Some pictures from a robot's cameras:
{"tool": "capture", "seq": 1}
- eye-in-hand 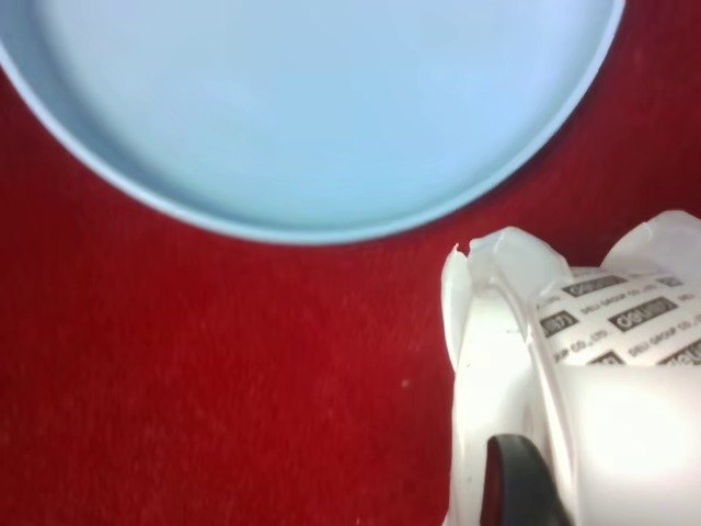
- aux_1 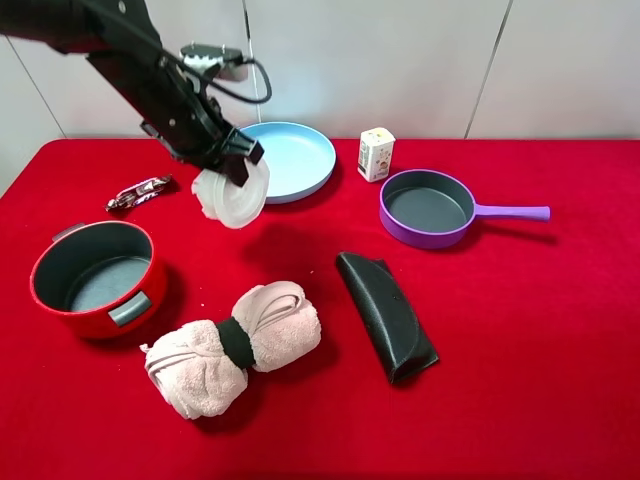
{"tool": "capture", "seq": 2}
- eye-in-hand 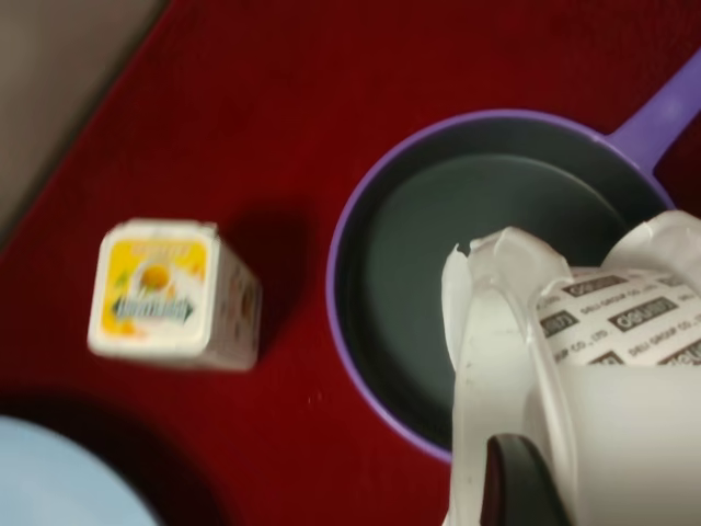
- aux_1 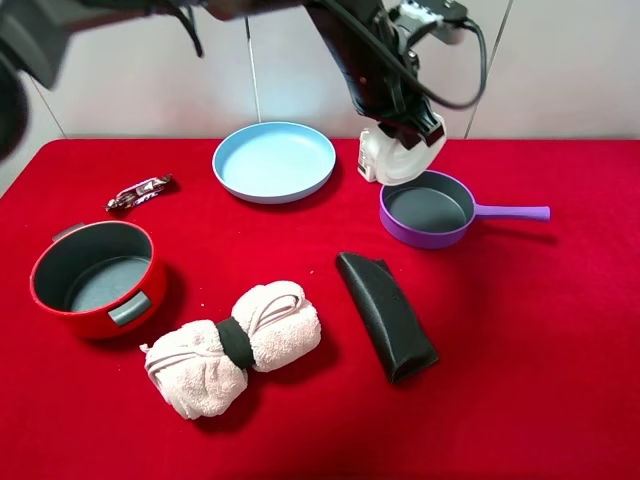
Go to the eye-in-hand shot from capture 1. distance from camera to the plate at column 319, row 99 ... 247 millimetres
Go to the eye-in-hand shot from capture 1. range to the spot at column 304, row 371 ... 247 millimetres
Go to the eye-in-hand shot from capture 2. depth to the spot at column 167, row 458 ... 306 millimetres
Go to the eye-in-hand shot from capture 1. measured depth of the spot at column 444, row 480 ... 253 millimetres
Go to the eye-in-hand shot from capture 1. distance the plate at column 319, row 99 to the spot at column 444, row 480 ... 151 millimetres
